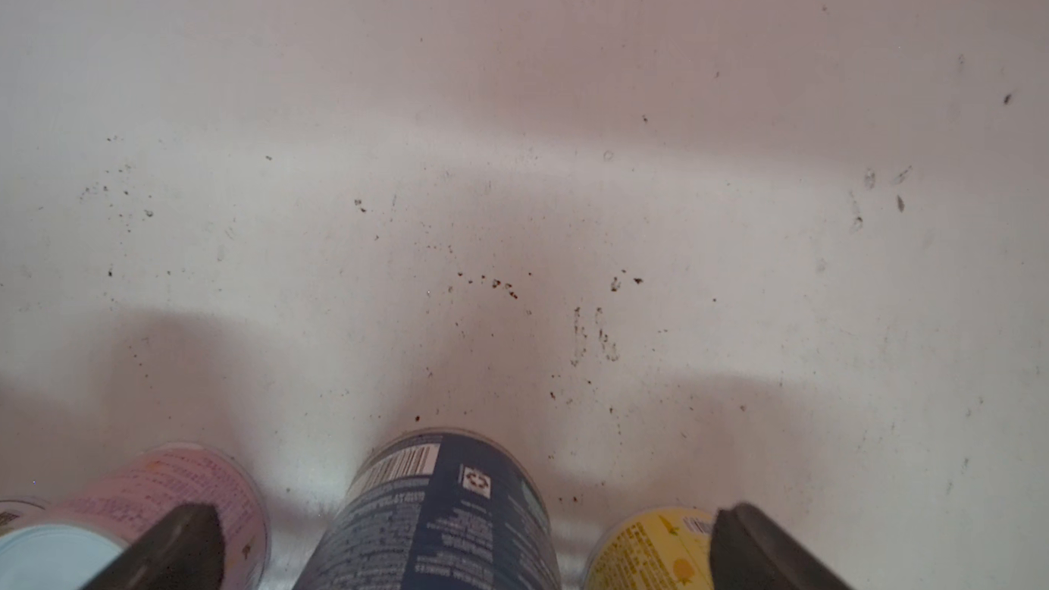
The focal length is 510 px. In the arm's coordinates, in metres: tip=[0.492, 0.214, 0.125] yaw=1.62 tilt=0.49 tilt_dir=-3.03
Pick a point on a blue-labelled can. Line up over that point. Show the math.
Blue-labelled can: pixel (425, 547)
Where the gripper would land: (488, 387)
Offset right in the picture ≈ -0.015 m
Offset up in the picture ≈ -0.020 m
Picture right, in the arm's axes = (cos(yaw), sin(yaw)) = (cos(1.62), sin(1.62)) = (-0.049, 0.999)
Picture up, in the arm's axes = (-sin(yaw), cos(yaw)) = (-0.999, -0.049)
Move = offset right · picture right + offset up · picture up = -0.015 · (-0.049, 0.999) + (-0.020) · (-0.999, -0.049) = (0.021, -0.014) m
Target = tip + move = (0.492, 0.214) + (0.021, -0.014) = (0.513, 0.200) m
Length of the move = √(0.021² + (-0.014)²) = 0.025 m
Lined up to begin with (within 0.02 m)? 0.025 ≥ 0.02, so no
